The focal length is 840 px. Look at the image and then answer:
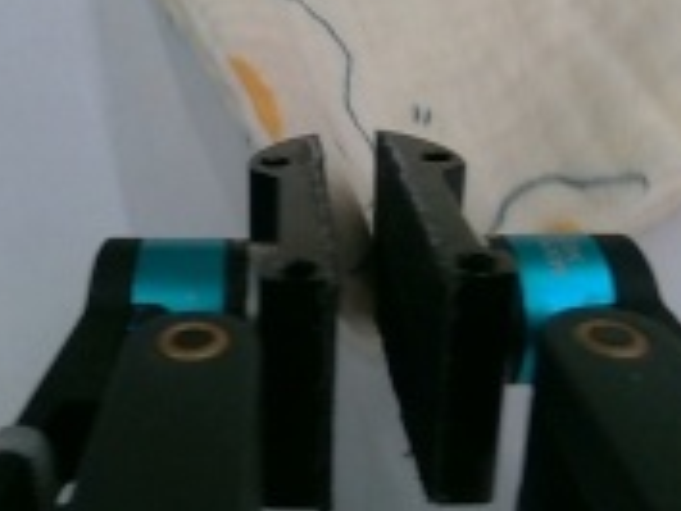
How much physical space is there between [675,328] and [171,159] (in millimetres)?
95

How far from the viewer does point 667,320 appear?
0.266 ft

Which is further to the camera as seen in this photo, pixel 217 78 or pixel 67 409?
pixel 217 78

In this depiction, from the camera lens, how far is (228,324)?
71mm

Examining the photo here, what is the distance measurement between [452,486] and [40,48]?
0.126 metres

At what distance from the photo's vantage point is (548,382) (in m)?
0.070

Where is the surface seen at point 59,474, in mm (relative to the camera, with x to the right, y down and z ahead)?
(-23, 18, 68)

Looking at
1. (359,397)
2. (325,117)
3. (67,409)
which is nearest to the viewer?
(67,409)

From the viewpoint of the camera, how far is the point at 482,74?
148mm

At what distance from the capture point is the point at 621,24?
0.148m

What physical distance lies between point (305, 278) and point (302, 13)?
94 mm

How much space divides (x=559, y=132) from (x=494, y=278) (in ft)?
0.235

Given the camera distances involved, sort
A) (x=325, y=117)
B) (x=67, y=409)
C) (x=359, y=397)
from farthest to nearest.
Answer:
(x=325, y=117) > (x=359, y=397) > (x=67, y=409)

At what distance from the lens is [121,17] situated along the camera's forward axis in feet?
0.542

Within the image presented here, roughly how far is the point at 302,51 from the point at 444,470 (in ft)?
0.304

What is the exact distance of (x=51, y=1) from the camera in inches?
6.69

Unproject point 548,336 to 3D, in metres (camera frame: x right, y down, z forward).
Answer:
(0.017, 0.006, 0.071)

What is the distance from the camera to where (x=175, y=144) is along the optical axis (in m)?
0.150

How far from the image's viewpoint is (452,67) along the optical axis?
14.9cm

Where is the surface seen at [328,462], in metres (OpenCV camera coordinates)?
(-0.001, 0.020, 0.082)

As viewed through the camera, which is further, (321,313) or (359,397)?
(359,397)
